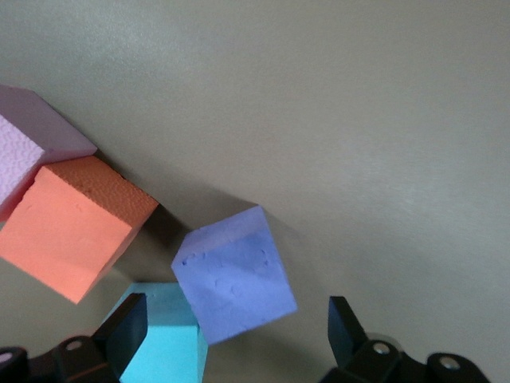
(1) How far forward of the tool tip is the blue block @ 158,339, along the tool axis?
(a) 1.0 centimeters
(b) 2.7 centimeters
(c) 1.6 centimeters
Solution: b
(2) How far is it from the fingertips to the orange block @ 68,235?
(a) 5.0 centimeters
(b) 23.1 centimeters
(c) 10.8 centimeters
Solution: c
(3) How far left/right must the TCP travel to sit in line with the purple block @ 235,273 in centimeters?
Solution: Left 0.3 centimeters.
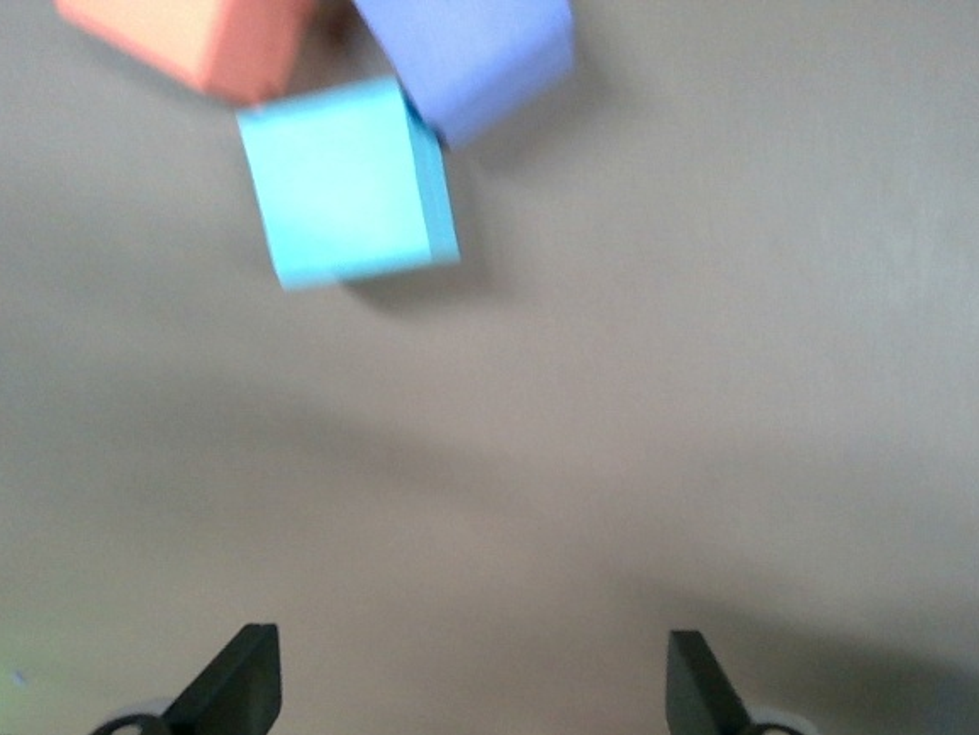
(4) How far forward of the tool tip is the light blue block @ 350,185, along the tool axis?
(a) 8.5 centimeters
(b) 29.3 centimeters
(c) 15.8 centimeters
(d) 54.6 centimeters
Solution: a
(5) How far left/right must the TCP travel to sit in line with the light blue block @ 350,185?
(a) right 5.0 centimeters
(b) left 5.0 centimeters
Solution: b
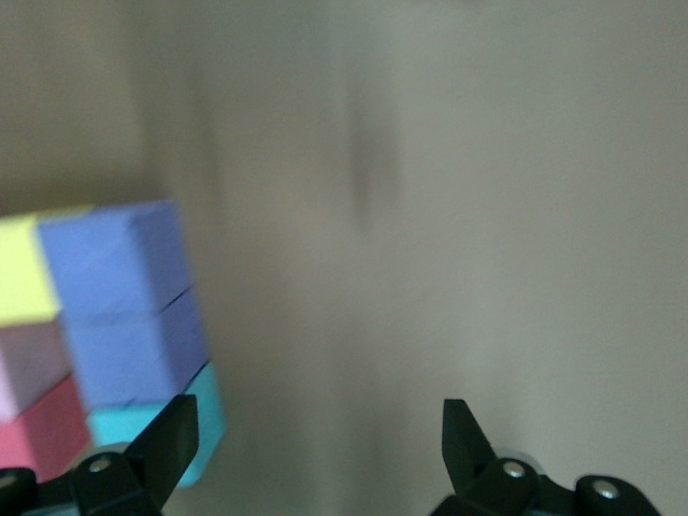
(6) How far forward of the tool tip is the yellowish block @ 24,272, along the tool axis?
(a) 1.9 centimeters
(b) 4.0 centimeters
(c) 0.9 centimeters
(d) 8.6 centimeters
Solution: d
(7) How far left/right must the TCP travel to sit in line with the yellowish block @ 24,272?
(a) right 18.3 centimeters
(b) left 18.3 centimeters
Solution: b
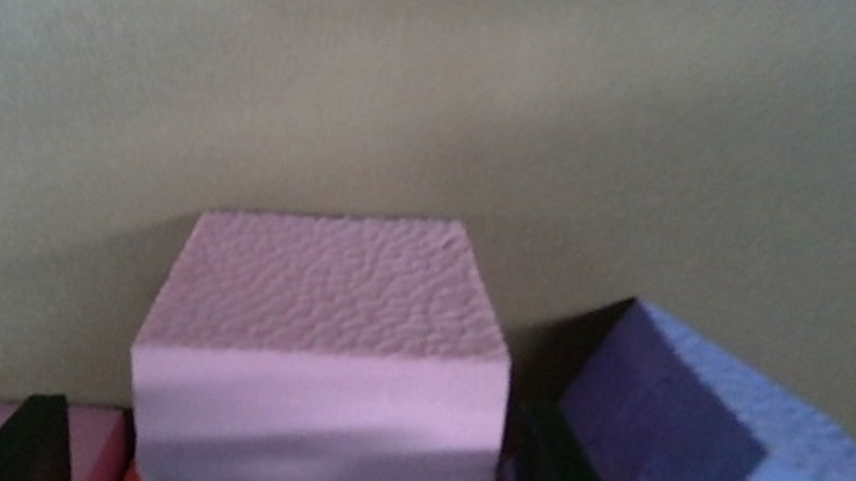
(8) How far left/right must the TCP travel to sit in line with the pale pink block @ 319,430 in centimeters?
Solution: Right 0.7 centimeters.
